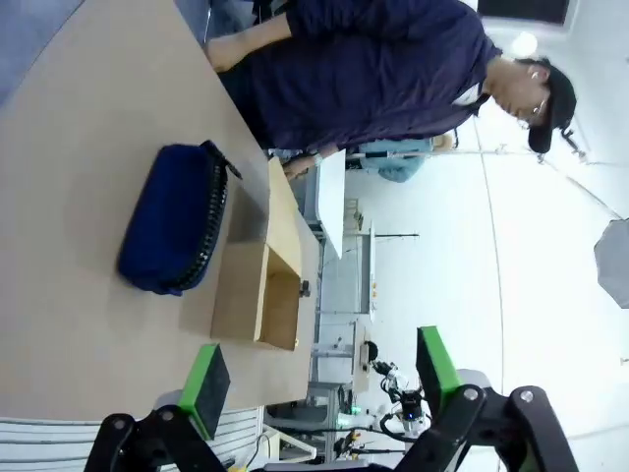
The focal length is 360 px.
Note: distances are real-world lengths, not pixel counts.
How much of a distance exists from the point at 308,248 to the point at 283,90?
1.898ft

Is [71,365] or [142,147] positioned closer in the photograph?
[71,365]

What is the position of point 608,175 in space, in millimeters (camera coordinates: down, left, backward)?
(-876, -3892, -3537)

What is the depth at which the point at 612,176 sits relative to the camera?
11.492 ft

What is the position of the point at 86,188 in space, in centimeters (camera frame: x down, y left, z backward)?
(-5.9, 25.3, -33.5)

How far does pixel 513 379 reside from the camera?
3.54m

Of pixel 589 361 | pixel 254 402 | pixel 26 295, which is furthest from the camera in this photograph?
pixel 589 361

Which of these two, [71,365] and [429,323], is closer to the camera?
[71,365]

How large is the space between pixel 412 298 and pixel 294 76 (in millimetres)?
3924

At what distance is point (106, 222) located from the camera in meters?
0.37

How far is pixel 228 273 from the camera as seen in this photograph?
2.094 ft

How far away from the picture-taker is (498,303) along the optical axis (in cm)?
391.7

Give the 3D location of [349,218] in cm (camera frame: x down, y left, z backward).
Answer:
(-31.6, -46.6, -494.3)

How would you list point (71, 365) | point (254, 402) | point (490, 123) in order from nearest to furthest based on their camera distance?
point (71, 365), point (254, 402), point (490, 123)

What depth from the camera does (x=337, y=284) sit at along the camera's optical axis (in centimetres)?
448.3

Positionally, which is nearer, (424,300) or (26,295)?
(26,295)

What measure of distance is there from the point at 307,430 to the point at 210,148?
2558mm

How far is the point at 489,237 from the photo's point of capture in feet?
13.86

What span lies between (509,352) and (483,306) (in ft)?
2.19

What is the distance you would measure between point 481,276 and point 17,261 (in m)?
4.53

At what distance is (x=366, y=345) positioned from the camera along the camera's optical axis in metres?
2.83

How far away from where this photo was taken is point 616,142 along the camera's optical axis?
11.254 ft

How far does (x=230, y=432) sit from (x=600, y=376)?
4.44 m
